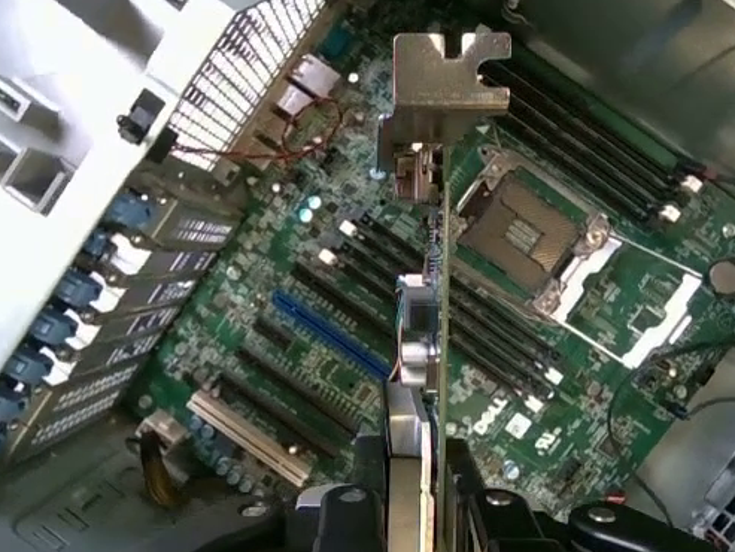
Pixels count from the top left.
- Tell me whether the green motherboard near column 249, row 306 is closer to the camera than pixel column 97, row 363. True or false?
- False
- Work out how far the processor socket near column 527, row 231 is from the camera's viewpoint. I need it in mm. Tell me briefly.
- Estimated at 351 mm.
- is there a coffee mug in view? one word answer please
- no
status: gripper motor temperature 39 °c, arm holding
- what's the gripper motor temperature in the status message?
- 39 °c
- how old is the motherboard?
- can't tell its age from a photo.
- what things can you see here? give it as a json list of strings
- ["green motherboard", "processor socket", "memory slots", "blue expansion slot", "white expansion slot", "circuit card with metal bracket", "black gripper", "computer case", "wires"]
